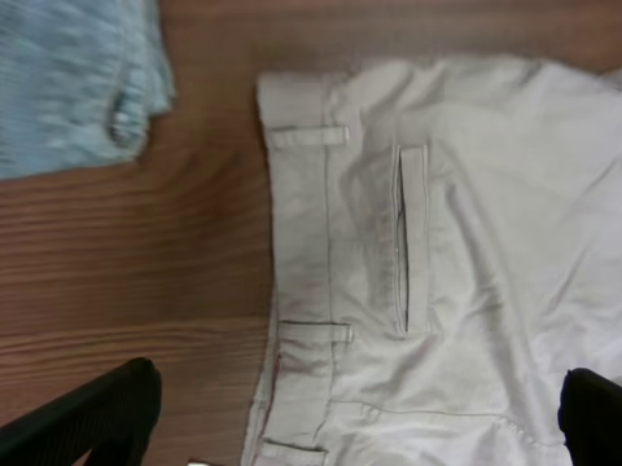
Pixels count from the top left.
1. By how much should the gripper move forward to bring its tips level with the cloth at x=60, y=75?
18.0cm
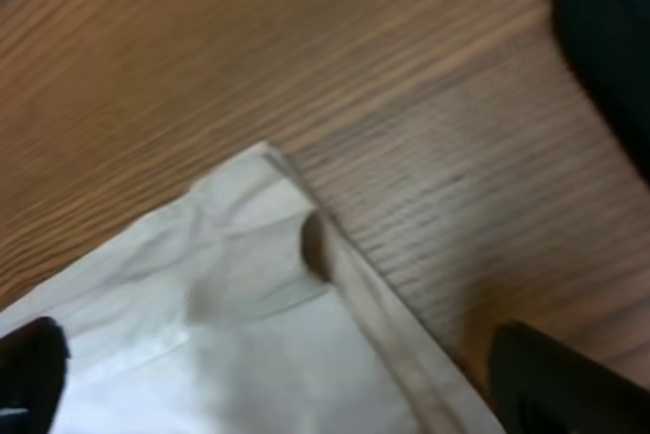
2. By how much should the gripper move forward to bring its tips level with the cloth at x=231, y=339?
5.9cm
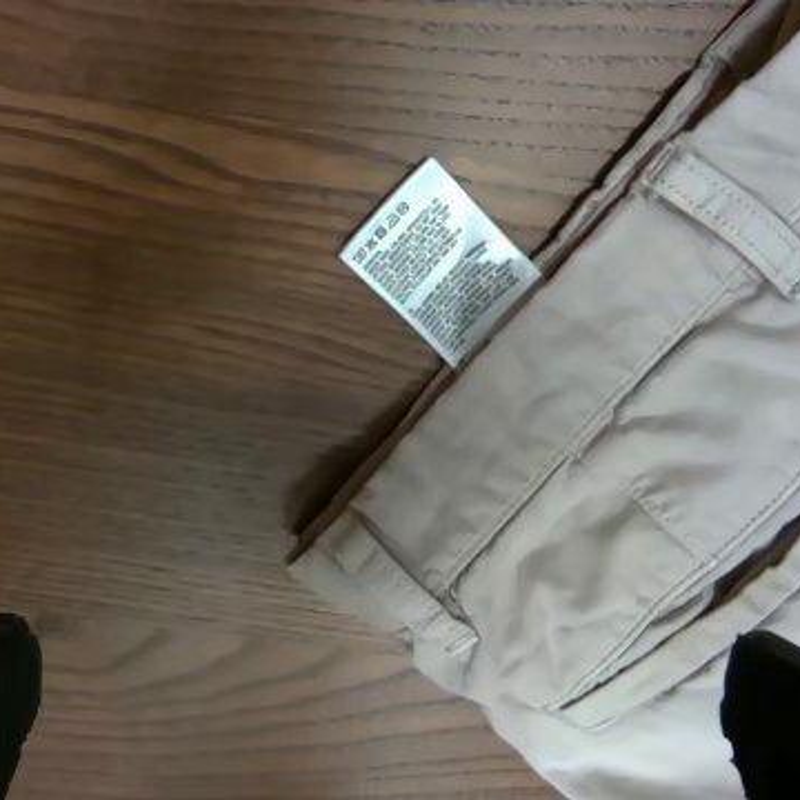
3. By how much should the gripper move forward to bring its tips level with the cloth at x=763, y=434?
12.8cm
